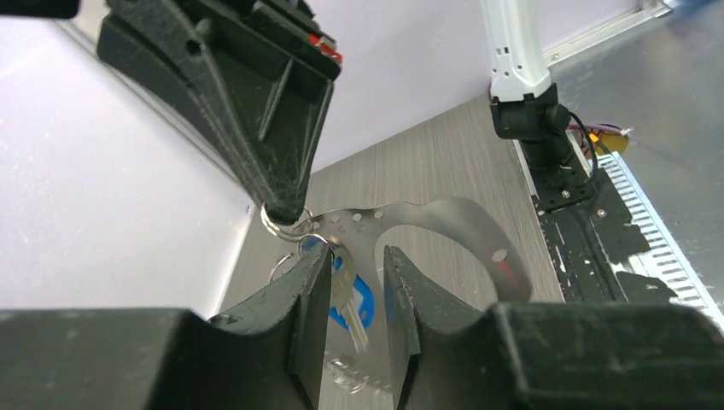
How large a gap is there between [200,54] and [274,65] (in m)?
0.035

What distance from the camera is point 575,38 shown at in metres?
0.726

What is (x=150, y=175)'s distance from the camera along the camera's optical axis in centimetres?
85.4

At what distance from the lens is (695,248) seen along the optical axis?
40.1 cm

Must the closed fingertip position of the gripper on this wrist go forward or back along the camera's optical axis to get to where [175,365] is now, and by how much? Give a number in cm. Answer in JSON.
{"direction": "back", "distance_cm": 11.6}

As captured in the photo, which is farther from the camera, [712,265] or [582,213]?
[582,213]

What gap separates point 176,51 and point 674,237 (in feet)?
1.708

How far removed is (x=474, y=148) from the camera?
0.707 metres

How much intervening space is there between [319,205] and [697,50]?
735 mm

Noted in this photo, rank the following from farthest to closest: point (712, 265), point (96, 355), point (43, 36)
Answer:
point (43, 36) > point (712, 265) > point (96, 355)

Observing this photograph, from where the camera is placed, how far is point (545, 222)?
524mm

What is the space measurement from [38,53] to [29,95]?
0.104 meters

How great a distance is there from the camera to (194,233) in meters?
0.906

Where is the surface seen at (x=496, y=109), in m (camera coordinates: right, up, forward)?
(0.186, 0.135, 0.508)

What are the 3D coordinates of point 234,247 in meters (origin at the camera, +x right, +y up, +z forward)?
(-0.342, -0.107, 0.989)

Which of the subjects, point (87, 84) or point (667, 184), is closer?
point (667, 184)

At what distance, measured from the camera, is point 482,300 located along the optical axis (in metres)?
0.505

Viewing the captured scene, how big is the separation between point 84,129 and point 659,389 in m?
0.958

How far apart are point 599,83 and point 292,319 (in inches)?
28.91

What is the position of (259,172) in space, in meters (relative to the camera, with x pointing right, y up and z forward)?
(-0.041, 0.014, 0.148)

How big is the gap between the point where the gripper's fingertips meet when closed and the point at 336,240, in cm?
0.9

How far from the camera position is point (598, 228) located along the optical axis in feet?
1.548

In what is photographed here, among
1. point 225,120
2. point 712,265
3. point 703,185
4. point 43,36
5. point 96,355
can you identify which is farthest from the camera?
point 43,36

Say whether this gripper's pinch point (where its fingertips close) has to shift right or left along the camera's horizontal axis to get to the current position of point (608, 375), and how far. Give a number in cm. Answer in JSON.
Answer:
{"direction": "right", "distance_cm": 2.3}

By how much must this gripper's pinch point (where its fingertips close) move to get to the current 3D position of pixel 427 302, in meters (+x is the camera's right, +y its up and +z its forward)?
(0.018, -0.004, -0.064)

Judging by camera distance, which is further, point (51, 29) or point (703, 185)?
point (51, 29)

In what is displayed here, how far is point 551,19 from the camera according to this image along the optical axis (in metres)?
0.712
